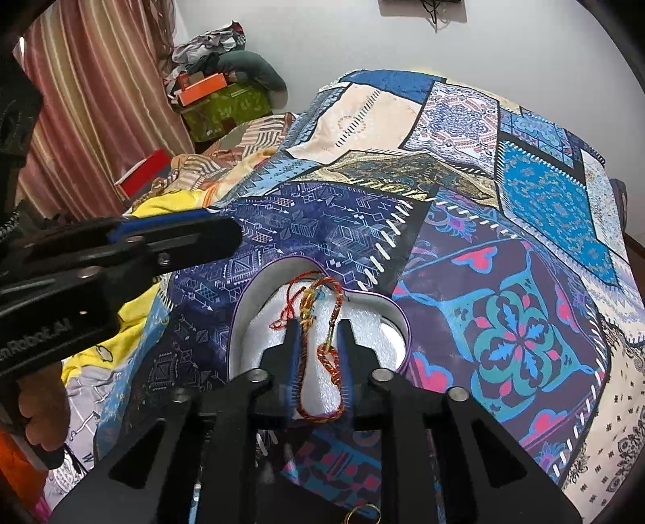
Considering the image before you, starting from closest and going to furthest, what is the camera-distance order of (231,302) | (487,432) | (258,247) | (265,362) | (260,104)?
1. (487,432)
2. (265,362)
3. (231,302)
4. (258,247)
5. (260,104)

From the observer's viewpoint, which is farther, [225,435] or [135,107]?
[135,107]

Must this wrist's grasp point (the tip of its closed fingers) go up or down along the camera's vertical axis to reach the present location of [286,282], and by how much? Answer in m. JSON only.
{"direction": "up", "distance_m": 0.026}

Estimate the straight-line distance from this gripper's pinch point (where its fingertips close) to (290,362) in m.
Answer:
0.043

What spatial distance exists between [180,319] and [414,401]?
18.0cm

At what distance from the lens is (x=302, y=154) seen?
14.23 inches

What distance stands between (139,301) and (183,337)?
0.247 metres

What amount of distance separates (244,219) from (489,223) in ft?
0.708

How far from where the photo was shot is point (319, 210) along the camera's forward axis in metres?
0.202

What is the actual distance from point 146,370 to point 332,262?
17.1 cm

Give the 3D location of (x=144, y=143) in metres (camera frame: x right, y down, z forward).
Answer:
(-1.170, -0.847, 1.262)

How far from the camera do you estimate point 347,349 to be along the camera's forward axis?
9.4cm

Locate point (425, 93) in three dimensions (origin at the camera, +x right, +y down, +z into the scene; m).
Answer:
(0.250, -0.391, 0.422)

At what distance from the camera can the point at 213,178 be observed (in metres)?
0.695

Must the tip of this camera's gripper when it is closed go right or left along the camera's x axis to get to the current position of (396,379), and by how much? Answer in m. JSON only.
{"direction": "right", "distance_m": 0.026}

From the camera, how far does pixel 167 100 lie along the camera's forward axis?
3.929ft

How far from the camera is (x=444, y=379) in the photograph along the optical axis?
118mm

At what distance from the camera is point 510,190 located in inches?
10.72

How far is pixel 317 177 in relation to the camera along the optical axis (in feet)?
0.864

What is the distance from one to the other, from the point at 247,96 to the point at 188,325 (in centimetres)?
157.8

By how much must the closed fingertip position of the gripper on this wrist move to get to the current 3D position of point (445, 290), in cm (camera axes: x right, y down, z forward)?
(8.0, -2.2, 1.0)

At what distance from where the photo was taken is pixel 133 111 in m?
1.089

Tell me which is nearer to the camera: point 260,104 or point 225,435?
point 225,435

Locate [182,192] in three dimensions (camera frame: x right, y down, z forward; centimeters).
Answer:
(-26.5, -14.9, 43.2)

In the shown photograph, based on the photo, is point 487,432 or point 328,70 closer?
point 487,432

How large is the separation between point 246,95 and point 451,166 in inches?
57.24

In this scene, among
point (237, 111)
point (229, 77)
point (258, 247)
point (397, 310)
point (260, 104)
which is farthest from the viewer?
point (260, 104)
